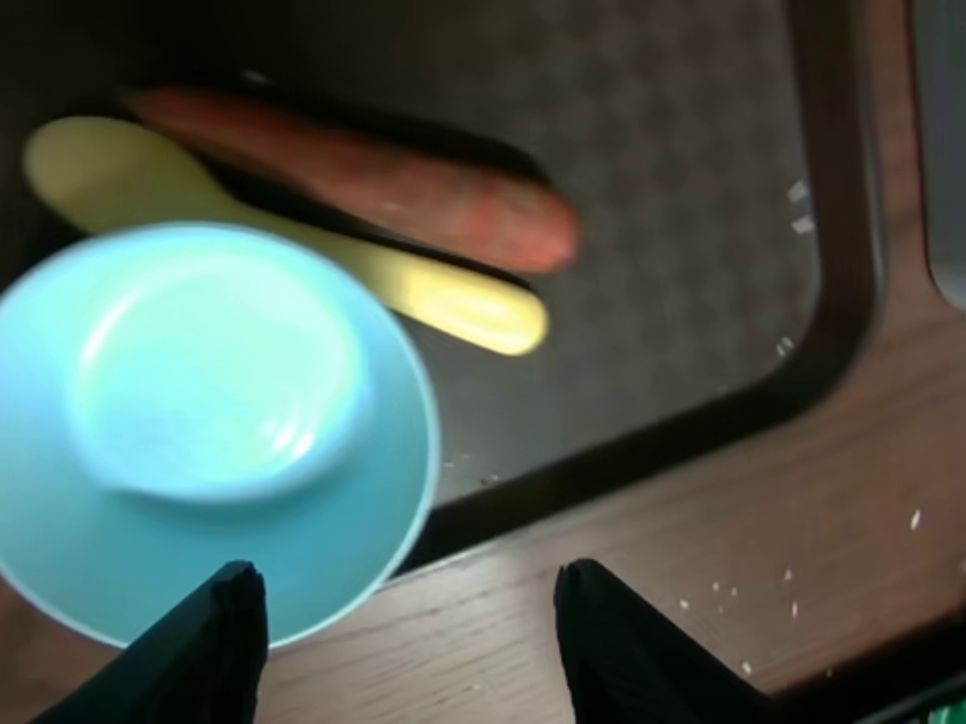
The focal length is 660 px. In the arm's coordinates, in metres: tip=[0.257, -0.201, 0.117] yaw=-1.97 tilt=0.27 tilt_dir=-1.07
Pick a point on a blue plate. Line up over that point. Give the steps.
Blue plate: at (192, 413)
Going straight down, the gripper lands at: (339, 378)
Offset right in the picture: about -0.046 m
Offset up in the picture: about -0.011 m
Picture right, in the arm's axes = (cos(yaw), sin(yaw)) = (cos(-1.97), sin(-1.97)) = (-0.389, -0.921)
Picture up, in the arm's axes = (-sin(yaw), cos(yaw)) = (0.921, -0.389)
Move = offset right * picture right + offset up * picture up = -0.046 * (-0.389, -0.921) + (-0.011) * (0.921, -0.389) = (0.008, 0.047) m
Goal = tip + move = (0.257, -0.201) + (0.008, 0.047) = (0.265, -0.154) m
Length of the move = sqrt(0.008^2 + 0.047^2) = 0.048 m
Lined up already (within 0.02 m)? 0.048 >= 0.02, so no
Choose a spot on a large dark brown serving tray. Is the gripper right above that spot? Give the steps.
Large dark brown serving tray: at (675, 103)
Going straight down, the gripper lands at: (339, 378)
Offset right in the picture: about 0.107 m
Offset up in the picture: about 0.086 m
Picture right, in the arm's axes = (cos(yaw), sin(yaw)) = (cos(-1.97), sin(-1.97)) = (-0.389, -0.921)
Picture up, in the arm's axes = (-sin(yaw), cos(yaw)) = (0.921, -0.389)
Move = offset right * picture right + offset up * picture up = 0.107 * (-0.389, -0.921) + 0.086 * (0.921, -0.389) = (0.038, -0.132) m
Goal = tip + move = (0.257, -0.201) + (0.038, -0.132) = (0.295, -0.333) m
Length of the move = sqrt(0.038^2 + (-0.132)^2) = 0.137 m
Lined up (within 0.02 m)? 0.137 >= 0.02, so no
